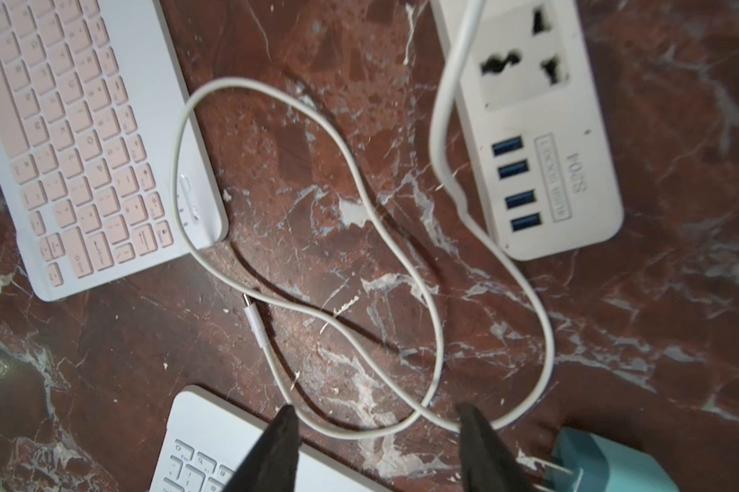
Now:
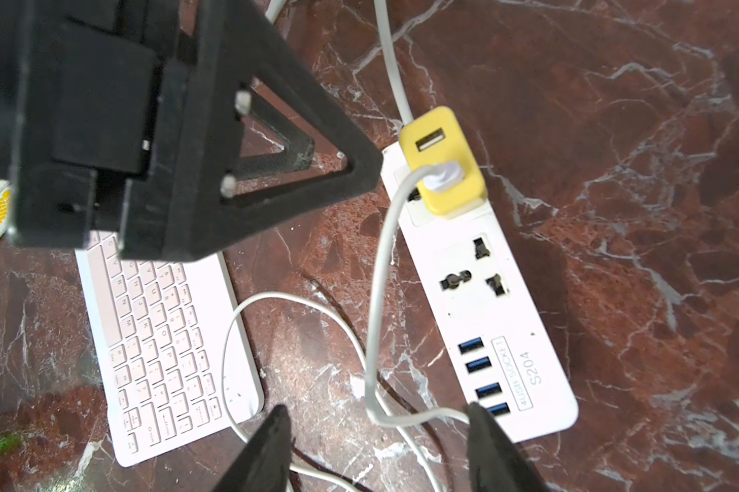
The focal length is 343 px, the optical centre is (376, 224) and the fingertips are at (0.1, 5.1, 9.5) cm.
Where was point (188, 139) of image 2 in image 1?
out of view
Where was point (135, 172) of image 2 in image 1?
out of view
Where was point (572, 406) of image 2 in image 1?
[617, 216]
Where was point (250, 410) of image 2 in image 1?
[211, 235]
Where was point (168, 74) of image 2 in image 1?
out of view
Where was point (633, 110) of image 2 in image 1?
out of view
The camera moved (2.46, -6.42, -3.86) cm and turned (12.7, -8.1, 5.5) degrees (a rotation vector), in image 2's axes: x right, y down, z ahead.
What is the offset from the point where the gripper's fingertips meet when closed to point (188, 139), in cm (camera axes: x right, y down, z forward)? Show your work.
Same point in image 1: out of view, so can't triangulate
Depth by eye ≈ 8.4 cm
Right of the camera ≈ -4.6 cm
Down from the camera ≈ -1.9 cm
Offset = (right, down, depth) - fingertips = (-4.6, -1.9, 8.4) - (0.1, 5.1, 9.5) = (-4.7, -7.0, -1.1) cm
Between the fingers? no
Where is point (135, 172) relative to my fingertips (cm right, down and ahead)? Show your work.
Same point in image 1: out of view, so can't triangulate
Depth by eye ≈ 8.0 cm
Right of the camera = (x - centre x) * depth / focal length = (135 - 376) * 8.0 / 343 = -5.6 cm
Down from the camera = (y - centre y) * depth / focal length = (172 - 224) * 8.0 / 343 = -1.2 cm
Offset = (right, down, depth) - fingertips = (-5.6, -1.2, 8.0) - (0.1, 5.1, 9.5) = (-5.7, -6.3, -1.5) cm
Between the fingers? no
